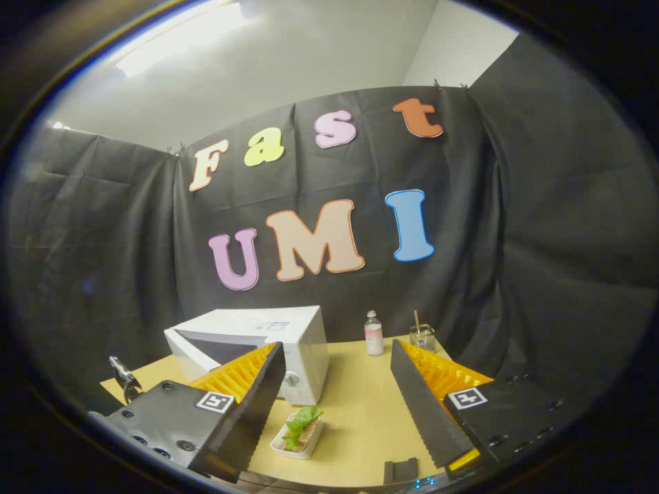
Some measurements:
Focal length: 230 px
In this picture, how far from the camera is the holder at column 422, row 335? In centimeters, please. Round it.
66

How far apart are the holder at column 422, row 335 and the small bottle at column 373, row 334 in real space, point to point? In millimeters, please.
176

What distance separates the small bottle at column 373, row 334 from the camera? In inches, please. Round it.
28

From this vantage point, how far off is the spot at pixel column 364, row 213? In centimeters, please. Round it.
86

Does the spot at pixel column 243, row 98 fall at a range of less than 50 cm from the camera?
no

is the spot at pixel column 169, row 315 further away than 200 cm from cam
no

